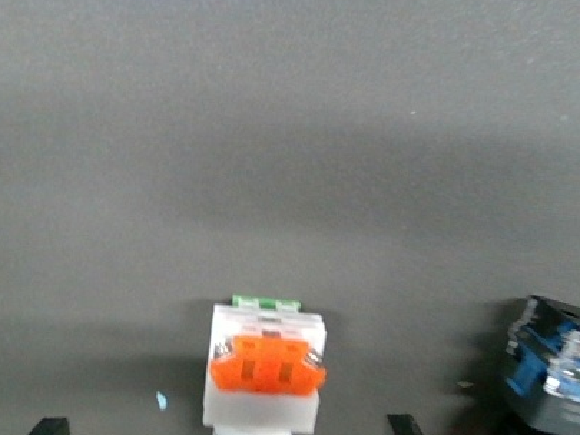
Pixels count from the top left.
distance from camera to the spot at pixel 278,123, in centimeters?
17.8 centimeters.
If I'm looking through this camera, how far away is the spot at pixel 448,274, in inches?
7.8 inches.
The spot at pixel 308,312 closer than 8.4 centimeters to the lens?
No.
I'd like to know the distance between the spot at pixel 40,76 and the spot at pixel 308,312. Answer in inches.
4.6 inches.
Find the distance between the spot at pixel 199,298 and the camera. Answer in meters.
0.194 meters.
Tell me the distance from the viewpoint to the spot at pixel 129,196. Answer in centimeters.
18.1 centimeters.
